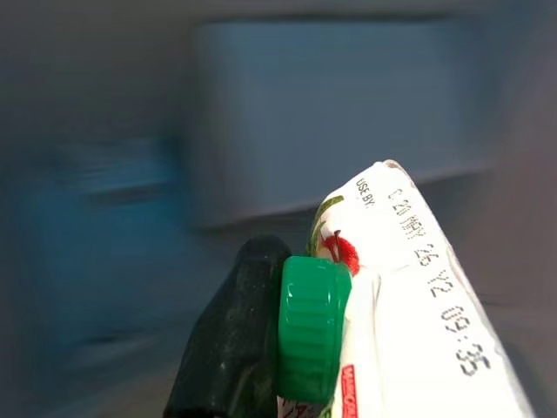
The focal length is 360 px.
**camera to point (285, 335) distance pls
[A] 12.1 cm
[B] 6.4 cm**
[B]

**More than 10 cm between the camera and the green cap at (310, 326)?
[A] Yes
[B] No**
[B]

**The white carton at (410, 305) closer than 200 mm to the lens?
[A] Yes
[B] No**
[A]

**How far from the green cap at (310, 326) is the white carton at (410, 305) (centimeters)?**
1.9 cm.

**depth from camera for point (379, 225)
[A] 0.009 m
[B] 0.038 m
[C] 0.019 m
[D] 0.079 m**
[D]

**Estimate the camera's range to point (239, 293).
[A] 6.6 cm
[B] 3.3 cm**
[A]

